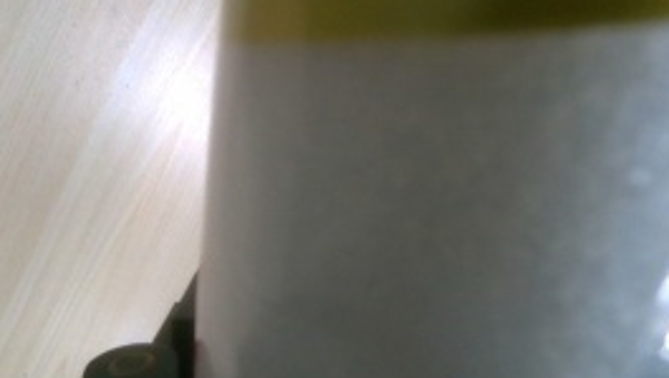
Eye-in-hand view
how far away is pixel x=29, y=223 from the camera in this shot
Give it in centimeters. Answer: 22.6
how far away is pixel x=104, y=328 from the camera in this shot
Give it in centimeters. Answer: 31.9
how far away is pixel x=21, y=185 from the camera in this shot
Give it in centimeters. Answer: 21.4
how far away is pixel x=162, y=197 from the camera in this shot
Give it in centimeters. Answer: 32.1
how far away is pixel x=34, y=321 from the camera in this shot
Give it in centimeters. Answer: 25.5
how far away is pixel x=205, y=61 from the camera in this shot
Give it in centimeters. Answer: 30.3
